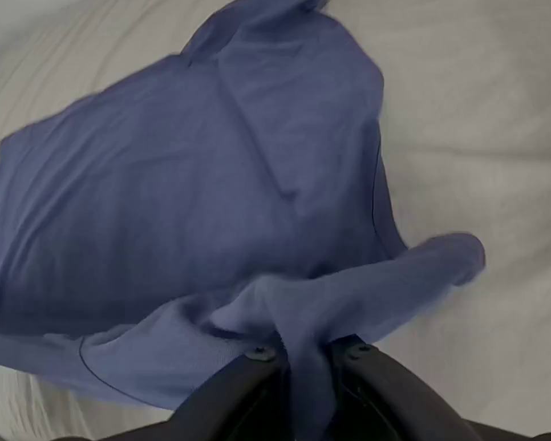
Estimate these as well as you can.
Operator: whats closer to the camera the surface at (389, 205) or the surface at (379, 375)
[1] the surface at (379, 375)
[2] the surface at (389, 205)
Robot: [1]
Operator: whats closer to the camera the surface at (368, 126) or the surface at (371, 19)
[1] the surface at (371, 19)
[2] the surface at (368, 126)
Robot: [2]
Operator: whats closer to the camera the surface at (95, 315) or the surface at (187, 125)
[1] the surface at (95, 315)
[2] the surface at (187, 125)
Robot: [1]
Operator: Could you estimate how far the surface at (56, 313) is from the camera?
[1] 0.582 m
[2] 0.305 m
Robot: [2]
